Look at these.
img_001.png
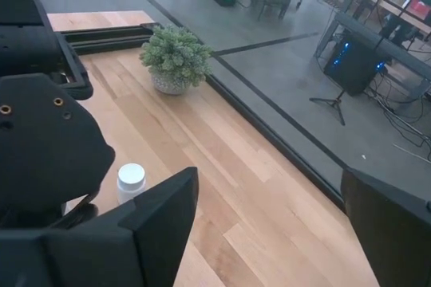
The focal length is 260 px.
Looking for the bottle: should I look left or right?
left
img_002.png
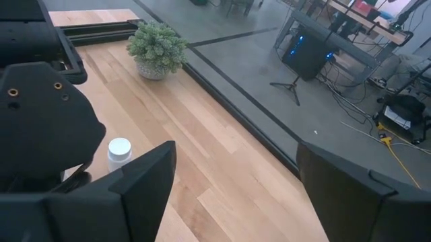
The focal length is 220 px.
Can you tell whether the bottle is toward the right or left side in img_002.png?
left
